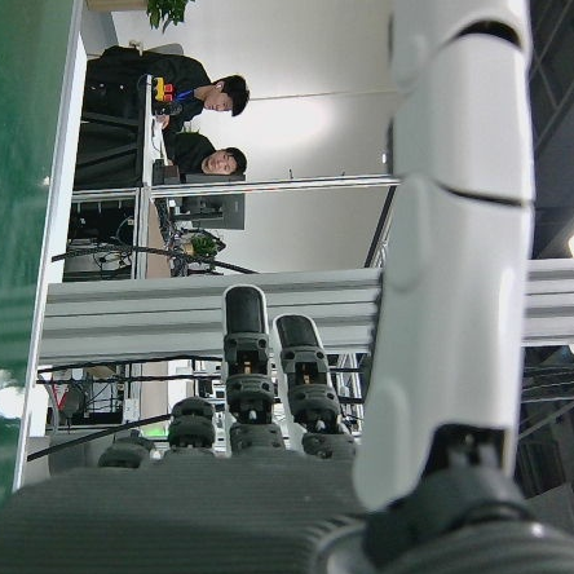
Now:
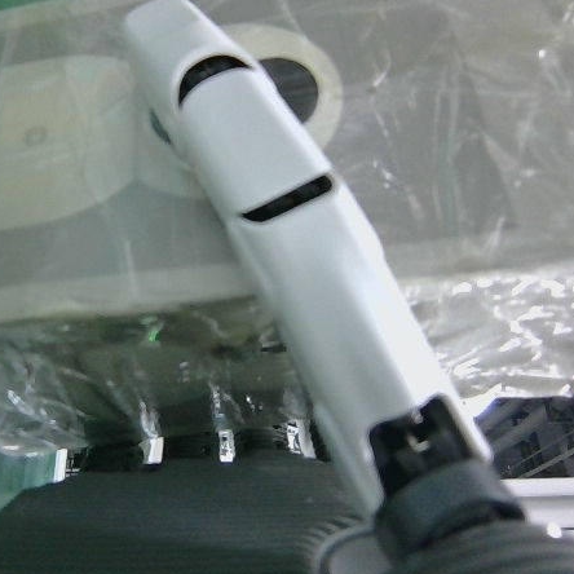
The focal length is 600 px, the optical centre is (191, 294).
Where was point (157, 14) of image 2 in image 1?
out of view
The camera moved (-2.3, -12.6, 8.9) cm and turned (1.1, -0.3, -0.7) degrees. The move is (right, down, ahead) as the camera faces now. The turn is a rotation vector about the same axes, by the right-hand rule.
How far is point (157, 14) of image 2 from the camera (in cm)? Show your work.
Same point in image 1: out of view, so can't triangulate
Depth ≈ 19.2 cm
